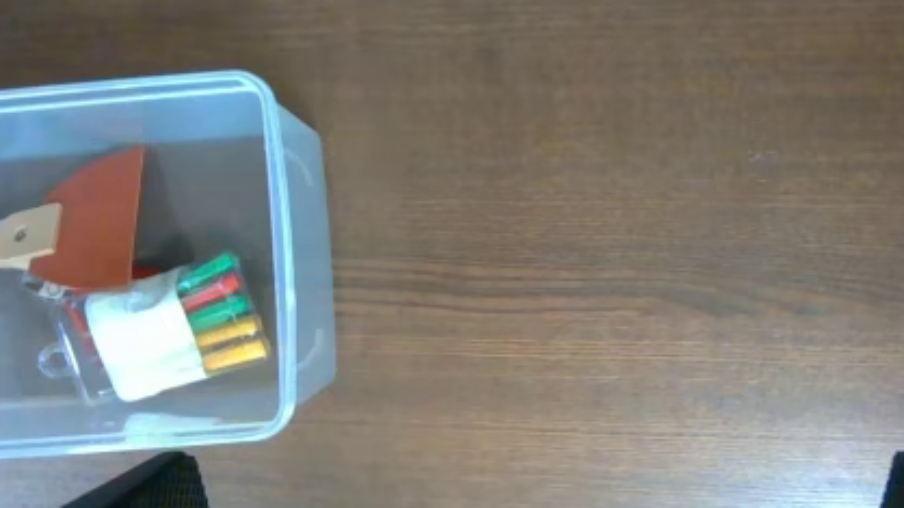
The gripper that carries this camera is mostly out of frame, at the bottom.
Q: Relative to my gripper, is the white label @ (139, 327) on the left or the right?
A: Left
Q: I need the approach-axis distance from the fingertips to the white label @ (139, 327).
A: 26.8 cm
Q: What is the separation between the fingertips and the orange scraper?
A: 43.8 cm
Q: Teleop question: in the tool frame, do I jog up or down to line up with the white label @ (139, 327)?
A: Down
